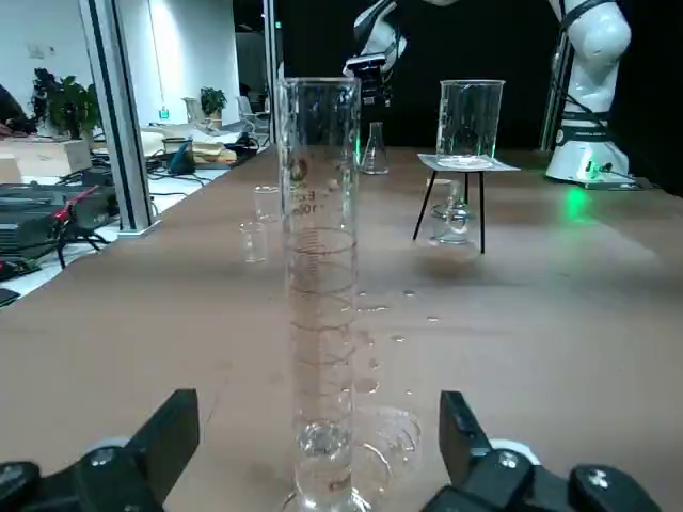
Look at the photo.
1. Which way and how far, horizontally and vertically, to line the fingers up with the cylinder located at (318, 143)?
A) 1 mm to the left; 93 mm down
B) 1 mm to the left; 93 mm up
B
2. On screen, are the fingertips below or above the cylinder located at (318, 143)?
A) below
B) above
A
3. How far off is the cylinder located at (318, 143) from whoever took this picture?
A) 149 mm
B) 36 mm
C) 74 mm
A
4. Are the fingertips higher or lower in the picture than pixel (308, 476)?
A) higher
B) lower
A
